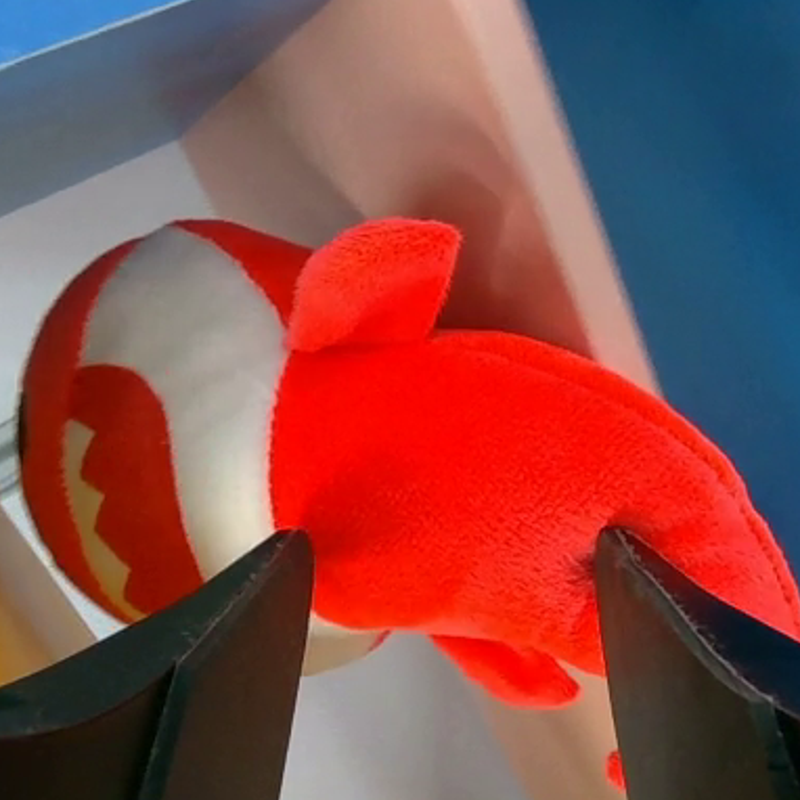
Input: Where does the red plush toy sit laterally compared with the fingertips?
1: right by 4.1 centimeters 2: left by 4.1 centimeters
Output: 2
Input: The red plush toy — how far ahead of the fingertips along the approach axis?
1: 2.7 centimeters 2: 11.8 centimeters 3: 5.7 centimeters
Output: 1
